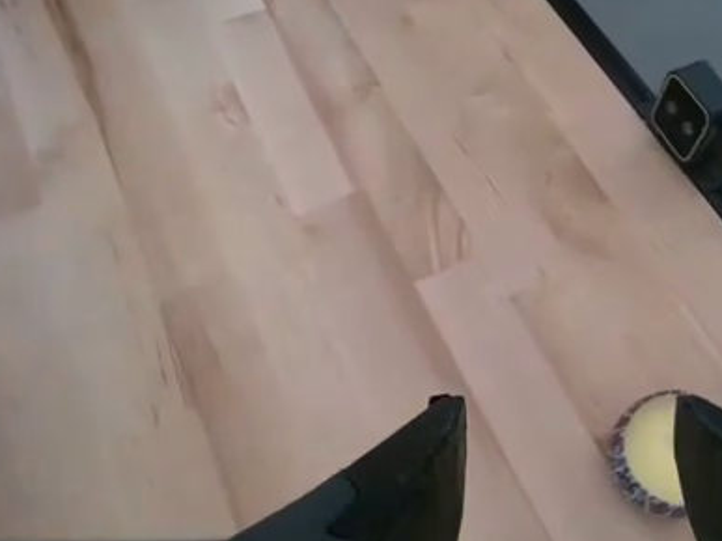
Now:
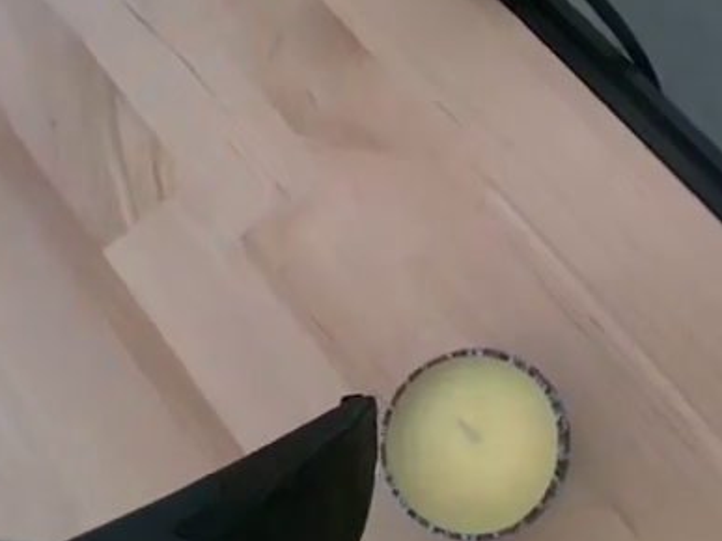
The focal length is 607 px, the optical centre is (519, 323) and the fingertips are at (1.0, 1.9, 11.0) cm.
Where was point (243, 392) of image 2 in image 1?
[502, 397]
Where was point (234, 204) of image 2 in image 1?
[508, 274]
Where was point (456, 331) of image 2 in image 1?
[650, 386]
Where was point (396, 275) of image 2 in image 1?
[613, 343]
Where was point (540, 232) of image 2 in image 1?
[711, 336]
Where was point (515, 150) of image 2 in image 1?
[699, 281]
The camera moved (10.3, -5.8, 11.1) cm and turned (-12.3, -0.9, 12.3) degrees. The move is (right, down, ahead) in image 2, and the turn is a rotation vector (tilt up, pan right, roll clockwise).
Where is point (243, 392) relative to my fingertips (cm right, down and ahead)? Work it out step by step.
In image 1: (502, 397)
Lens distortion: small
With the camera's turn undone = (502, 397) rotated by (12.3, 0.9, -12.3) degrees = (514, 268)
Parallax in x = 514 - 243 = 271 px
Pixels from centre = 514 - 519 = -5 px
Depth = (focal length * move right - pixels from centre * move ahead) / parallax = (607 * 10.3 - (-5) * 11.1) / 271 = (6252.1 - (-55.5)) / 271 = 6307.6 / 271 = 23.3 cm
Right of the camera = (x - centre x) * depth / focal length = (243 - 519) * 23.3 / 607 = -10.6 cm
Down from the camera = (y - centre y) * depth / focal length = (392 - 323) * 23.3 / 607 = 2.6 cm
Offset = (right, down, depth) - fingertips = (-10.6, 2.6, 23.3) - (1.0, 1.9, 11.0) = (-11.6, 0.7, 12.3) cm
Would the fingertips close on that exact spot? no
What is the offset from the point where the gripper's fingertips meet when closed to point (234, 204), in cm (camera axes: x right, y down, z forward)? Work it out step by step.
In image 1: (508, 274)
Lens distortion: small
With the camera's turn undone = (508, 274) rotated by (12.3, 0.9, -12.3) degrees = (492, 142)
Parallax in x = 492 - 234 = 258 px
Pixels from centre = 492 - 519 = -27 px
Depth = (focal length * move right - pixels from centre * move ahead) / parallax = (607 * 10.3 - (-27) * 11.1) / 258 = (6252.1 - (-299.7)) / 258 = 6551.8 / 258 = 25.4 cm
Right of the camera ≈ -12.1 cm
Down from the camera ≈ -5.0 cm
Offset = (right, down, depth) - fingertips = (-12.1, -5.0, 25.4) - (1.0, 1.9, 11.0) = (-13.1, -6.9, 14.4) cm
Would the fingertips close on that exact spot? no
